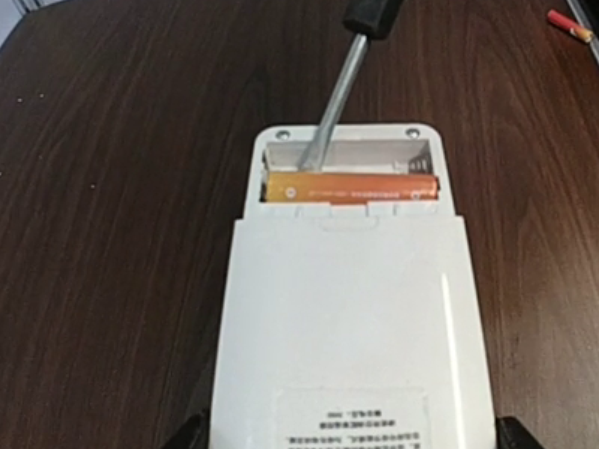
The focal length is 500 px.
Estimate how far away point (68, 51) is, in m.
0.510
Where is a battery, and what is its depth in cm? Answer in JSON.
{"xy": [351, 189], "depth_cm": 12.2}
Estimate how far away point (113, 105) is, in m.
0.425
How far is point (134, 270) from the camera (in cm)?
31.3
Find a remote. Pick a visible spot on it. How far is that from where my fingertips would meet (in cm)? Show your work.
Where the fingertips would meet: pixel (353, 445), depth ≈ 9.3 cm
Remote: pixel (351, 321), depth ≈ 9.9 cm
Forward = object depth − fingertip depth = 9.9 − 9.3 = 0.6 cm
Right of the fingertips ≈ -0.1 cm
Down from the fingertips ≈ -2.6 cm
Distance = √(forward² + right² + down²) = √(0.6² + (-0.1)² + (-2.6)²) = 2.7 cm
